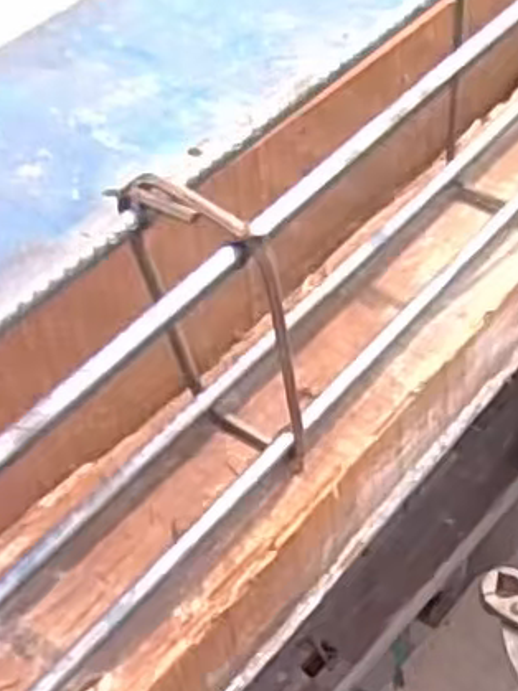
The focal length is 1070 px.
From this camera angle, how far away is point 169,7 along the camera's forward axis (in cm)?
61.2

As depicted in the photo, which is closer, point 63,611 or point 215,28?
point 63,611

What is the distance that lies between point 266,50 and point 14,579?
307 mm

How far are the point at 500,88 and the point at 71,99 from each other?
1.052ft

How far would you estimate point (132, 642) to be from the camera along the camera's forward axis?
459 millimetres

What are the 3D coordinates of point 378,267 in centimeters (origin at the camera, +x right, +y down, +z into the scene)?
(6.9, -4.4, 61.0)

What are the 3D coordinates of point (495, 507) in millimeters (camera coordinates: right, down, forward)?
(396, 271, 1746)

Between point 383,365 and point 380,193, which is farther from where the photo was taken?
point 380,193

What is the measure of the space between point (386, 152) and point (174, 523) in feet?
0.897

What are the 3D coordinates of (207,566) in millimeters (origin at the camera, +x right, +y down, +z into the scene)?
(-23, 100, 481)

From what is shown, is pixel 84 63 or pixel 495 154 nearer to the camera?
pixel 84 63

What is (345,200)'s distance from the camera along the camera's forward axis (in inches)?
24.92

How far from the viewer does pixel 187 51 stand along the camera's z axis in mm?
585

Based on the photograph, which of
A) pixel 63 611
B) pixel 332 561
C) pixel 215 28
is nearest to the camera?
pixel 63 611

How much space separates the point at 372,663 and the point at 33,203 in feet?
4.103

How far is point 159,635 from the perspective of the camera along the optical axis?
0.456 metres

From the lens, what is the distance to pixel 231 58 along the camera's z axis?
1.914 feet

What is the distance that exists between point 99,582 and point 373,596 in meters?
1.251

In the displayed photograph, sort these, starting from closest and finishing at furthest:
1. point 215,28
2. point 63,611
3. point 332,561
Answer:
1. point 63,611
2. point 332,561
3. point 215,28

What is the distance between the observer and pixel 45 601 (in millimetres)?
474

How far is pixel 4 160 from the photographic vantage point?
20.87 inches

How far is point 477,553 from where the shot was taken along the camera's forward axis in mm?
1690
